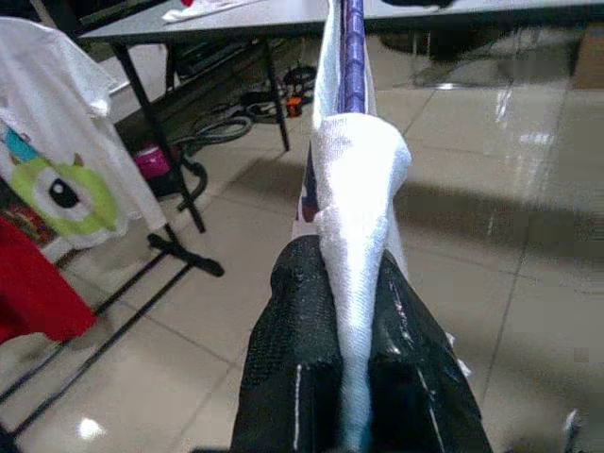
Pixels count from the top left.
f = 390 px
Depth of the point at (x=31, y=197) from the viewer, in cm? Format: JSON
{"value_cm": 89.8}
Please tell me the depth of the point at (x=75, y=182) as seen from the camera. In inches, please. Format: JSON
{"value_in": 36.0}
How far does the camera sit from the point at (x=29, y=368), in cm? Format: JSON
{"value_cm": 103.3}
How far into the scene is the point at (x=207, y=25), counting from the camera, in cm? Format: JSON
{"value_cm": 76.8}
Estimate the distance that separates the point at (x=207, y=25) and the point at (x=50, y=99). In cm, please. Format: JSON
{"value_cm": 37.1}
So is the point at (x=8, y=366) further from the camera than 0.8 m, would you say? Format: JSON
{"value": true}
